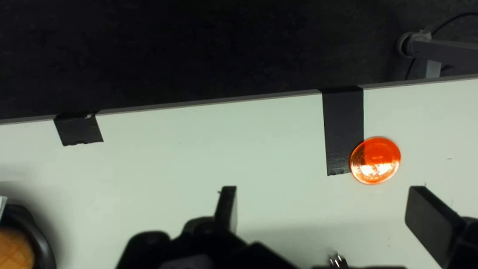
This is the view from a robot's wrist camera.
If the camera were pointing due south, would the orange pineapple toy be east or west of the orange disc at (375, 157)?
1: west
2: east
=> 2
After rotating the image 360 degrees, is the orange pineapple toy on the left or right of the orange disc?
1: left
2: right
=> 1
